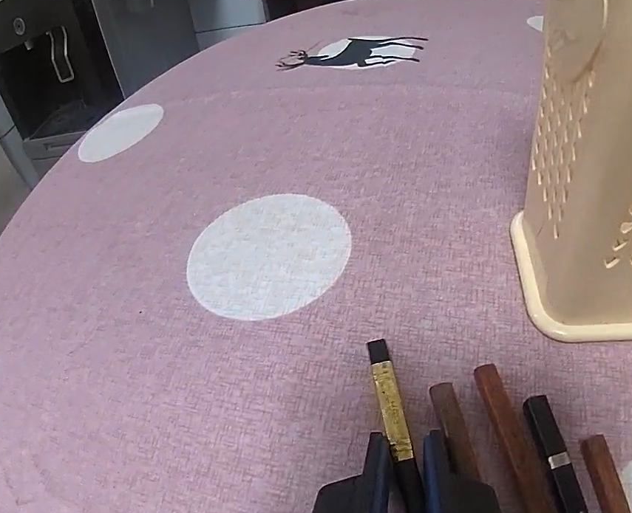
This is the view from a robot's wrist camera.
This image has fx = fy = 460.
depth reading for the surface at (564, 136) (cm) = 10.5
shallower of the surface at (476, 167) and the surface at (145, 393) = surface at (145, 393)
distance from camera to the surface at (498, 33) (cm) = 31.9
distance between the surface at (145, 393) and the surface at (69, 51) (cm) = 71.6
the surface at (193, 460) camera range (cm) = 13.1
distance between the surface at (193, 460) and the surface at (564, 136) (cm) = 14.6
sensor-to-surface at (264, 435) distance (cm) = 13.2
